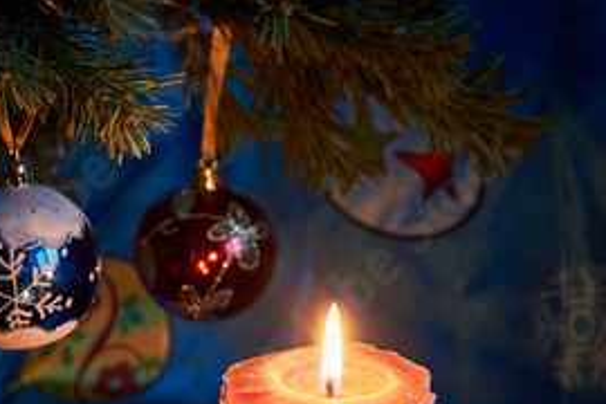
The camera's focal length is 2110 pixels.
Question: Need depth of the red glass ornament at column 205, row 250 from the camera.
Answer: Its depth is about 78.2 centimetres.

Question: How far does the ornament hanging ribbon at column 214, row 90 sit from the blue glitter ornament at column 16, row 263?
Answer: Straight line: 14.1 centimetres.

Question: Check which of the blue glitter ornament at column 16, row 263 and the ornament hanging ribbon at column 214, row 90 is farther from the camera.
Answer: the ornament hanging ribbon

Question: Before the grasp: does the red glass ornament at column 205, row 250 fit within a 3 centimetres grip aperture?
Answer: Nope.

